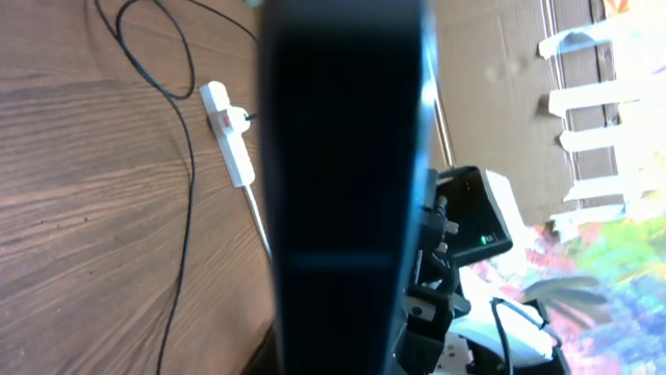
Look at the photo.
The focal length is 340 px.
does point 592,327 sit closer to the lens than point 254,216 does No
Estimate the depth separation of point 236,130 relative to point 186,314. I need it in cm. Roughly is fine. Approximately 16 cm
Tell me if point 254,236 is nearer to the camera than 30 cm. No
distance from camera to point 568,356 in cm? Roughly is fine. Approximately 107 cm
